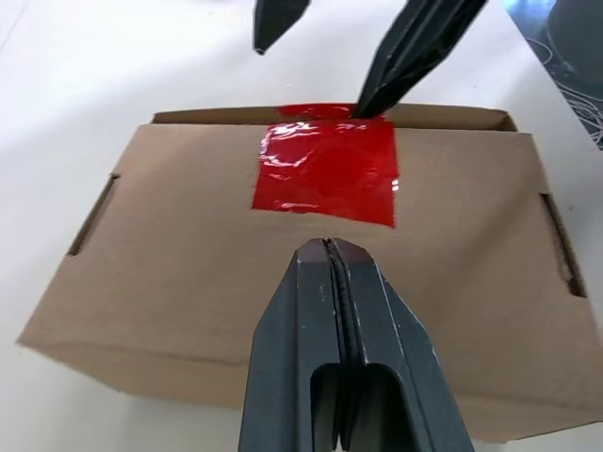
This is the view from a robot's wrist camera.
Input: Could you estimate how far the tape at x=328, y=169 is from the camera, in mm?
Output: Around 119 millimetres.
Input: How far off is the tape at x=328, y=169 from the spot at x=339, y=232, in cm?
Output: Roughly 2.3 centimetres.
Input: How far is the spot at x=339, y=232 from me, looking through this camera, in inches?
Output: It's roughly 4.2 inches from the lens.
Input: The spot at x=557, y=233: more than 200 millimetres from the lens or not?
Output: nope
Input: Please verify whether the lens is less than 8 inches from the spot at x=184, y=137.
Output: yep
